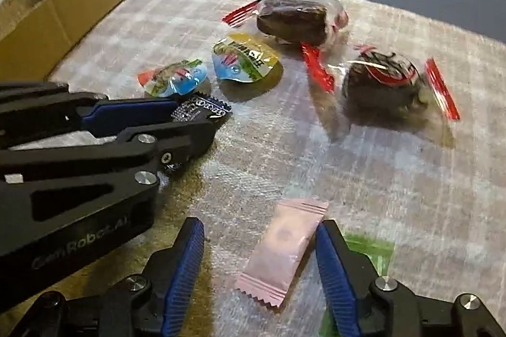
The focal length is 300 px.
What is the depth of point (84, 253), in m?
0.07
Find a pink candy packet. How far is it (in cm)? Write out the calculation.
Pixel: (284, 252)
Edges: (261, 237), (303, 257)
Apparent size = √((303 − 261)² + (257 − 237)²) = 47 px
Real size ≈ 1.9 cm
Distance = focal length × real size / apparent size = 300 × 1.9 / 47 = 12.1 cm
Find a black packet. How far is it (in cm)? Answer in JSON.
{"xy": [202, 108], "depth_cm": 16.1}
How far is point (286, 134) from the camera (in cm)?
15.6
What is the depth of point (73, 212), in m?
0.07
